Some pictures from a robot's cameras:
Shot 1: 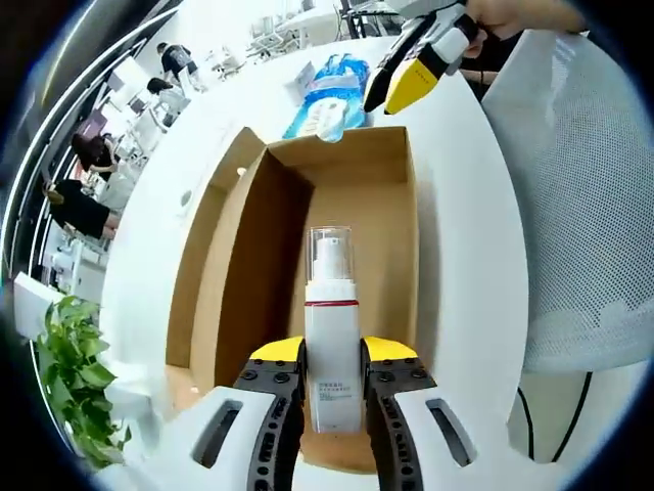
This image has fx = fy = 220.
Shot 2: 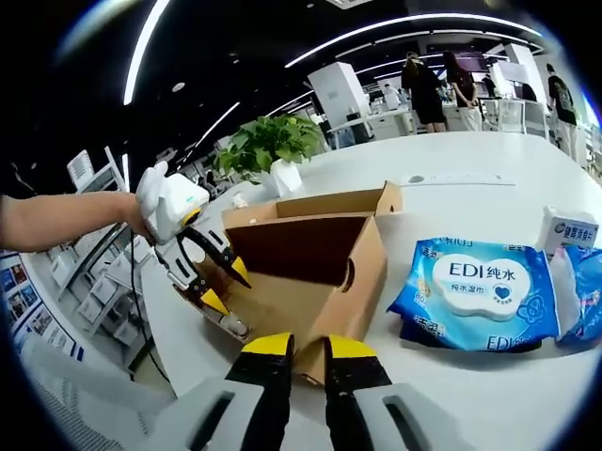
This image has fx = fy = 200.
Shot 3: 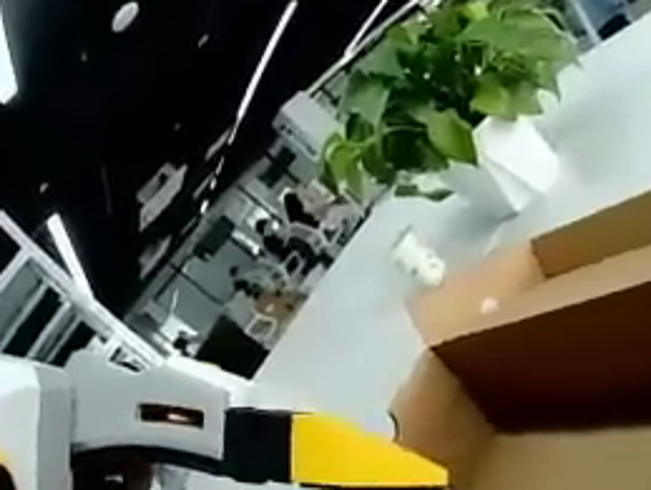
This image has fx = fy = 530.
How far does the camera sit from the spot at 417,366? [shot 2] ~13.4 cm
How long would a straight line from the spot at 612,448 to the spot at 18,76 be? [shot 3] ~296.1 cm
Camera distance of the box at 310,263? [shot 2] ~28.9 cm
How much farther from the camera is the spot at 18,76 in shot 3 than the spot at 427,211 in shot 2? 207.2 cm
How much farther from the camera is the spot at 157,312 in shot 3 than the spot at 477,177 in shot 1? 588.3 cm
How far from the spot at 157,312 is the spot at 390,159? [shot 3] ~590.0 cm
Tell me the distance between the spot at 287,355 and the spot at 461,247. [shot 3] ~75.9 cm
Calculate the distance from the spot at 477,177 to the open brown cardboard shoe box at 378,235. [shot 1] ~16.1 cm
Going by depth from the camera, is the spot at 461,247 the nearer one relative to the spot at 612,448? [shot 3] no
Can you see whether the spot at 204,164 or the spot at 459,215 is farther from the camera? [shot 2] the spot at 204,164
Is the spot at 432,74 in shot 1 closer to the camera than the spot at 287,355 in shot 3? yes
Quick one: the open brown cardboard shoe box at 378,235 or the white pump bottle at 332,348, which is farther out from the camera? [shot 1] the open brown cardboard shoe box
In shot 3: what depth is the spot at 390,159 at ~67.7 cm
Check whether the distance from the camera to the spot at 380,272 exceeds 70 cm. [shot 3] yes
